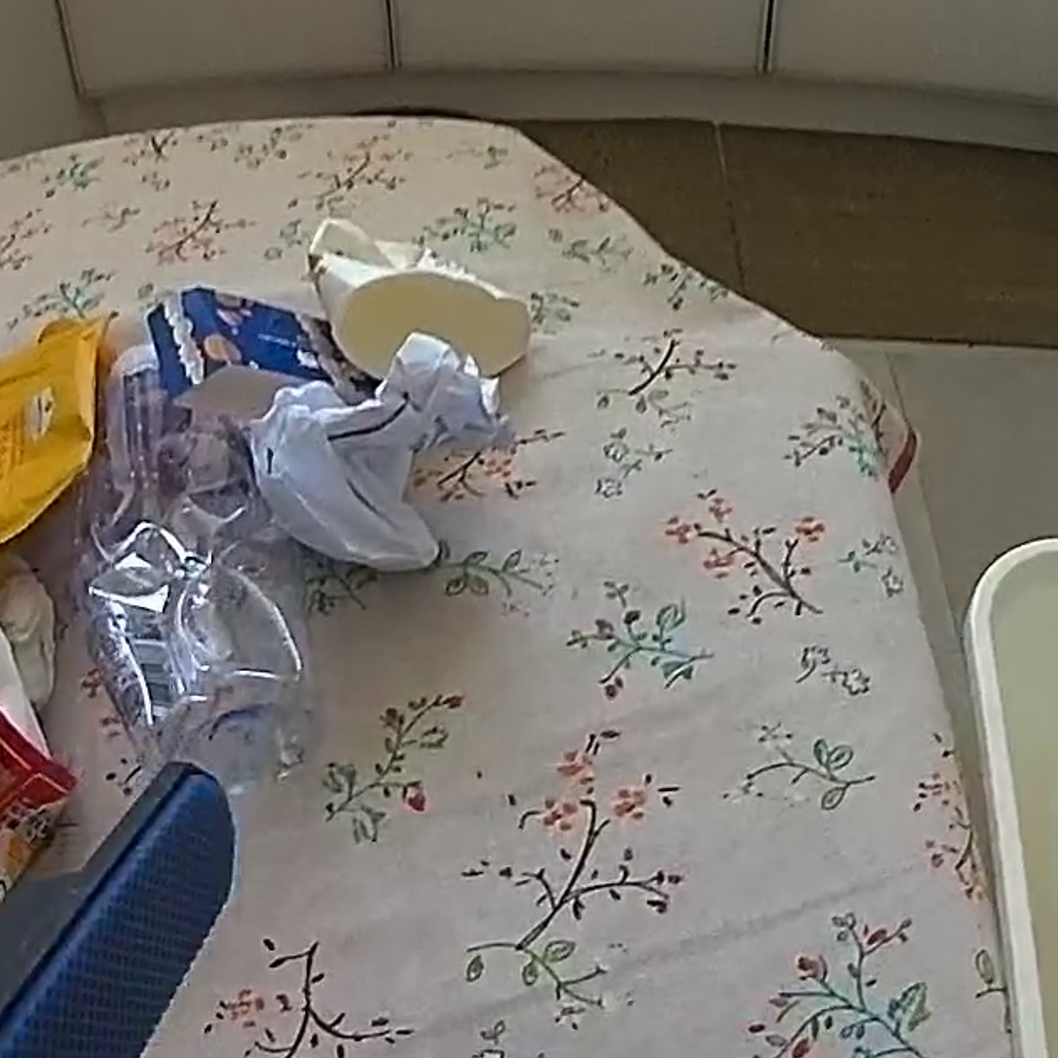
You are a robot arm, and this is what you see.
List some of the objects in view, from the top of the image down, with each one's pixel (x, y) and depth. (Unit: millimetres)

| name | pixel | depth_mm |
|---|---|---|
| white paper cup | [374, 294] | 346 |
| crumpled white paper | [332, 473] | 289 |
| clear plastic bottle | [190, 594] | 287 |

